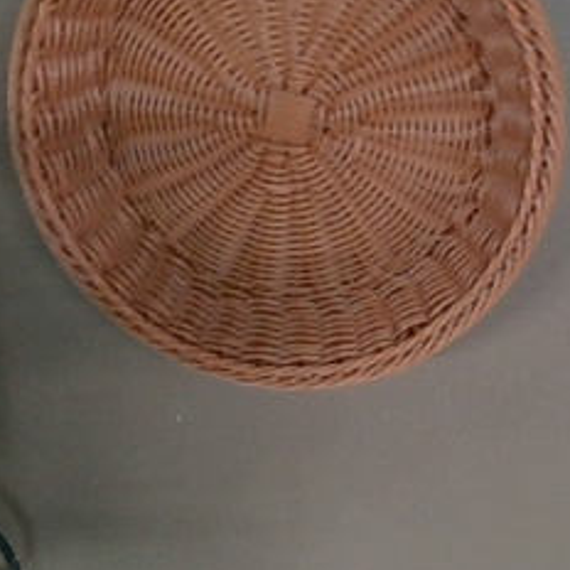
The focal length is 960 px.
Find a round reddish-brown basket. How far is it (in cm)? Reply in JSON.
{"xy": [288, 99], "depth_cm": 53.1}
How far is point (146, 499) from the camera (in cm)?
63.8
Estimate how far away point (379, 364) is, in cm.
52.9
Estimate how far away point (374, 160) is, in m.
0.537
